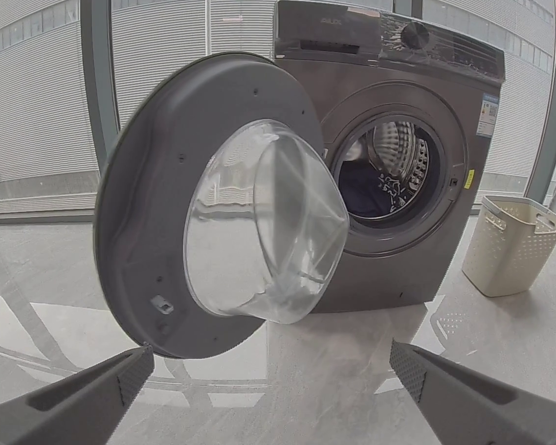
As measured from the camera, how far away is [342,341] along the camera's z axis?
70.4 centimetres

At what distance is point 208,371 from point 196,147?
23.93 inches

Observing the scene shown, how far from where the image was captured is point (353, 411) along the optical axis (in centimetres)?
51.5

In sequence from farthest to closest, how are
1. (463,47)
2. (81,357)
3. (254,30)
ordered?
(254,30) > (81,357) > (463,47)

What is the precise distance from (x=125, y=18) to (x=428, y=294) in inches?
68.84

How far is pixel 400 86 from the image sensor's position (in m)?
0.478

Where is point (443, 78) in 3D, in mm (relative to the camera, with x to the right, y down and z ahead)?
(376, -320, 463)

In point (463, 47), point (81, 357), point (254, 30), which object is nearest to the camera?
point (463, 47)

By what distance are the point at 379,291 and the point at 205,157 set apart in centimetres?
71.1

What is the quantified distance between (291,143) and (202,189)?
0.478ft

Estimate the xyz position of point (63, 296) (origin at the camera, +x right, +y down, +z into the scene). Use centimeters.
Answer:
(-82.2, 28.8, 76.5)

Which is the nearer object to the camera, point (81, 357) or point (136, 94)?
point (81, 357)

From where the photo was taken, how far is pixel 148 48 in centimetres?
96.9

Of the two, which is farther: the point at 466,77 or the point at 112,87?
the point at 112,87

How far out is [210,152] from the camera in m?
0.244

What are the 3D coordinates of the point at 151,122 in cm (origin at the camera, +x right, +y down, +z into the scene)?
(-10.9, -8.6, 19.5)

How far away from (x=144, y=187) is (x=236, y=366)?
0.593 meters

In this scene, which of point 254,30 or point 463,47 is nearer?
point 463,47

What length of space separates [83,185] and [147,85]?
700mm

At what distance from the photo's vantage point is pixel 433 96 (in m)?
0.489

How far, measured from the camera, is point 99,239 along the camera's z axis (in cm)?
18.9

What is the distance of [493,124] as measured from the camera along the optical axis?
51.9 centimetres

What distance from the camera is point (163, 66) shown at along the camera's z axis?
1.024m
